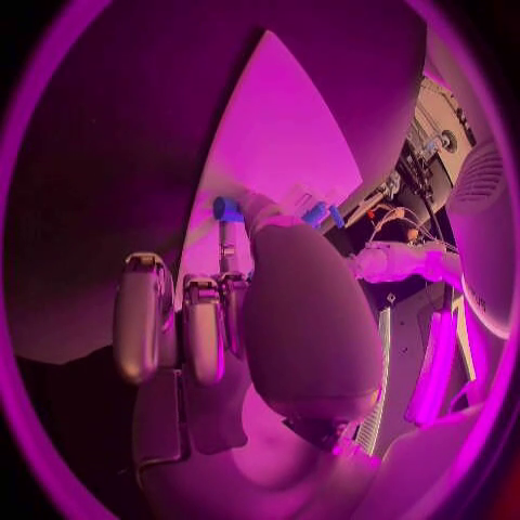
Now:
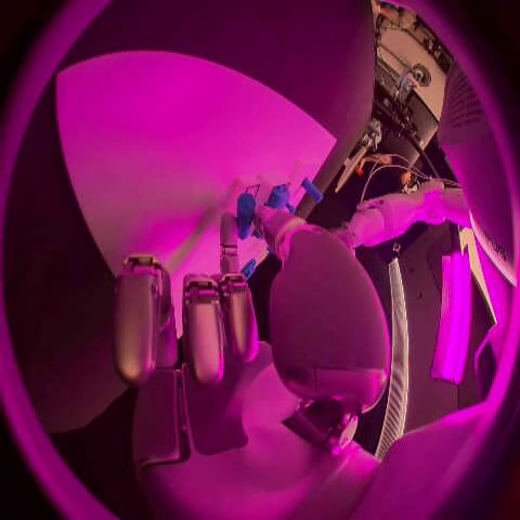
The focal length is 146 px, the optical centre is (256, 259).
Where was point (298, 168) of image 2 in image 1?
[333, 193]
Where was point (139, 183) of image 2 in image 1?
[255, 149]
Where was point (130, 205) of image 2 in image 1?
[241, 161]
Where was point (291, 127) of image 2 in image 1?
[341, 161]
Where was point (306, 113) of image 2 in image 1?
[352, 154]
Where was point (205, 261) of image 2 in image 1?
[246, 240]
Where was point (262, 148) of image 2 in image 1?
[320, 169]
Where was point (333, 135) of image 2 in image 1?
[360, 175]
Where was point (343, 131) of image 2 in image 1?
[369, 174]
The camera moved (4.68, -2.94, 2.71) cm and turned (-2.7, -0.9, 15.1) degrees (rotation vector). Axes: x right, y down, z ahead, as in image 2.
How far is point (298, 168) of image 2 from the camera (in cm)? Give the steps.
In image 1: (333, 193)
Lens distortion: too large to triangulate
Depth by eye ≈ 20.4 cm
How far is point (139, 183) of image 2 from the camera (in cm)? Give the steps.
In image 1: (255, 149)
Lens distortion: too large to triangulate
Depth by eye ≈ 5.9 cm
